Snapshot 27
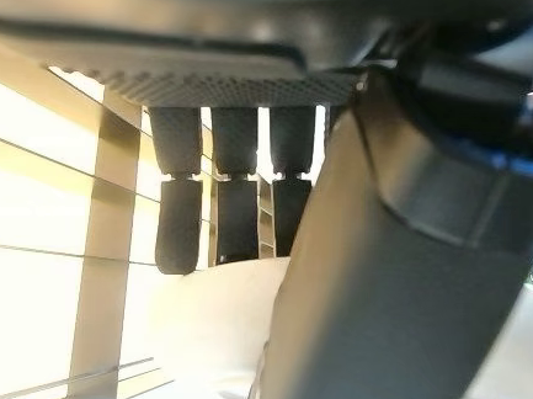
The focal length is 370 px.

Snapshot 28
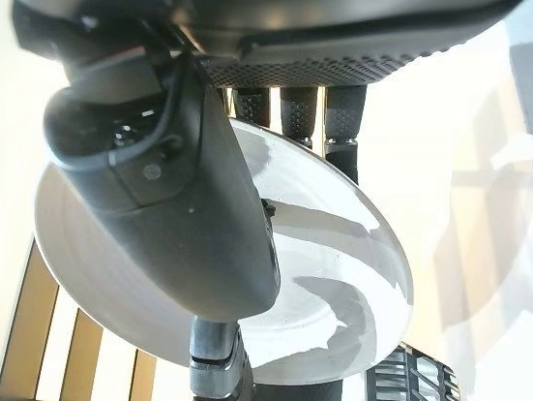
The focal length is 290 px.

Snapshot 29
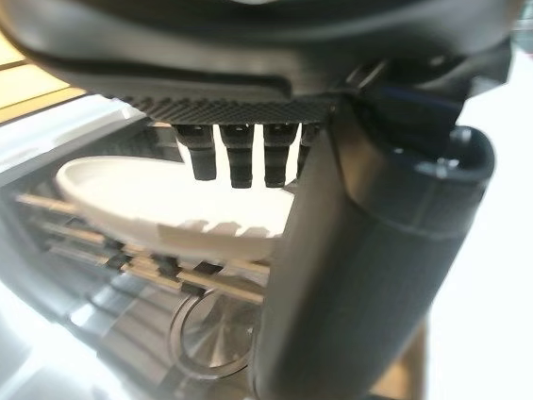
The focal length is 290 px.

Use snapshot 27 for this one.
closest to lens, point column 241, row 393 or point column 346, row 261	point column 346, row 261
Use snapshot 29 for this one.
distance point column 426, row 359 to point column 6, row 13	0.16m
